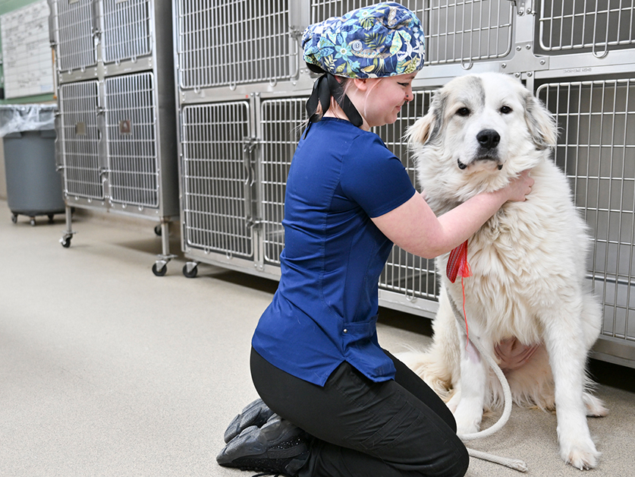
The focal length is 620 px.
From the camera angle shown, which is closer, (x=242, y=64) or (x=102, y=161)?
(x=242, y=64)

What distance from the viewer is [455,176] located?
173 centimetres

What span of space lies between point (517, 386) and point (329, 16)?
1.76 metres

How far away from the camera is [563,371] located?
1.68 meters

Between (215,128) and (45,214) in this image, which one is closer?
(215,128)

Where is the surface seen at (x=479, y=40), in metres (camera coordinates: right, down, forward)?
(0.62, -0.76, 2.41)

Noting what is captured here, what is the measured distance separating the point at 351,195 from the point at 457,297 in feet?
2.22

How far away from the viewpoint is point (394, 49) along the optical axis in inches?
51.1

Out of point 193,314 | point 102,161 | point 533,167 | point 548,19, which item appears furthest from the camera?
point 102,161

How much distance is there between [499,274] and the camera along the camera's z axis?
66.9 inches

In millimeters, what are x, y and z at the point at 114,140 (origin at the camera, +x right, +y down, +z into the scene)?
(-1427, -689, 4352)

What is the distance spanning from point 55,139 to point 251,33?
3.40 m

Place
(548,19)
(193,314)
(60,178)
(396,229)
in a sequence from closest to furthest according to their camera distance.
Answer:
(396,229)
(548,19)
(193,314)
(60,178)

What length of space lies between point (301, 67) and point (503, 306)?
5.65 feet

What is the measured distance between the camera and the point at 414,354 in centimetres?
218

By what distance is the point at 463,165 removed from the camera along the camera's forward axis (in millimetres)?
1675

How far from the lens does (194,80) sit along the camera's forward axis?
3.64m

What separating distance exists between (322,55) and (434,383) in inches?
47.6

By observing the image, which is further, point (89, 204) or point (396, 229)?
point (89, 204)

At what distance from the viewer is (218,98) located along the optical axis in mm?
3496

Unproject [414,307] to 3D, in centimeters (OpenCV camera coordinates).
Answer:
(41, 29, 263)

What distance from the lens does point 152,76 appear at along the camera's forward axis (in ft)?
12.7

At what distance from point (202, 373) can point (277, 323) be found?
3.31 ft
